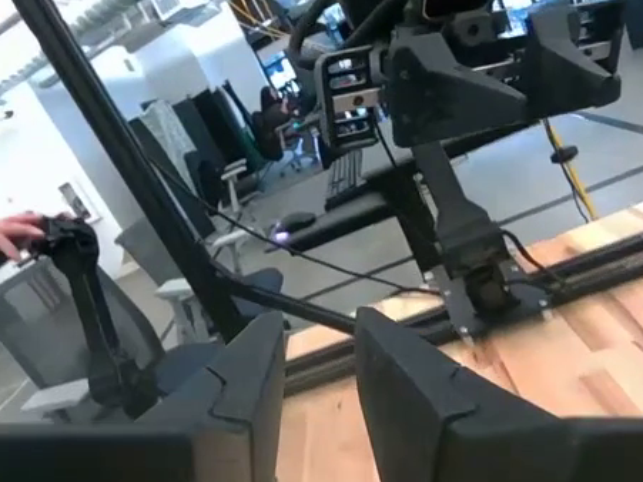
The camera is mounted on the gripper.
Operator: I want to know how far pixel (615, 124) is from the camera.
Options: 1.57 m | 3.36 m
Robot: 3.36 m
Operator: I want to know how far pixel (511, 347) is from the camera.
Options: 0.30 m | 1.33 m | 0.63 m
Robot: 0.63 m
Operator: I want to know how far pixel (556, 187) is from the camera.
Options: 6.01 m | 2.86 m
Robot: 2.86 m
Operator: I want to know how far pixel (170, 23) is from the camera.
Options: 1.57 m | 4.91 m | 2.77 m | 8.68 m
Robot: 4.91 m
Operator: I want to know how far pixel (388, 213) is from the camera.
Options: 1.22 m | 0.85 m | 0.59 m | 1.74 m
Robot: 1.22 m
